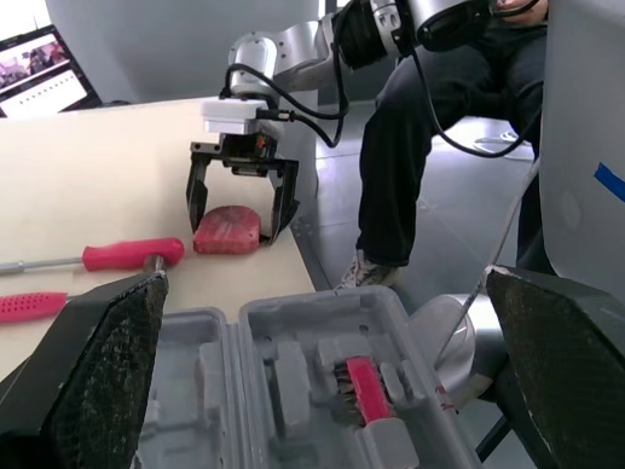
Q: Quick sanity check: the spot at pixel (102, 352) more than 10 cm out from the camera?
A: no
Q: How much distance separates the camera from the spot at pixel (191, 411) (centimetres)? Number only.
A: 27.9
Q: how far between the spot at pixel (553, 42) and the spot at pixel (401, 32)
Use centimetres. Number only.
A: 17.2
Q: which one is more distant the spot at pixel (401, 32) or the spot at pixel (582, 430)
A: spot at pixel (401, 32)
